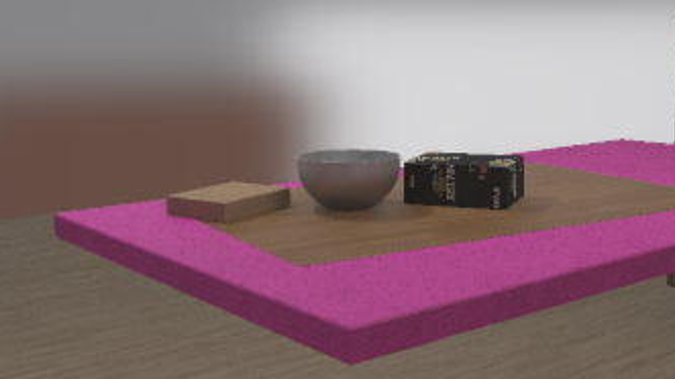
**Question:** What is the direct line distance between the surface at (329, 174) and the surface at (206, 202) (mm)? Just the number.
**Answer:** 143

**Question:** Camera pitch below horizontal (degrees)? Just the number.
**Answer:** 10

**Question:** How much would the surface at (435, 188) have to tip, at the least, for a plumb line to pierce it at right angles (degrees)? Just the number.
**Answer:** 90

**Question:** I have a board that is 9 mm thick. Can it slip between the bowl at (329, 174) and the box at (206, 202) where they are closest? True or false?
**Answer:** true

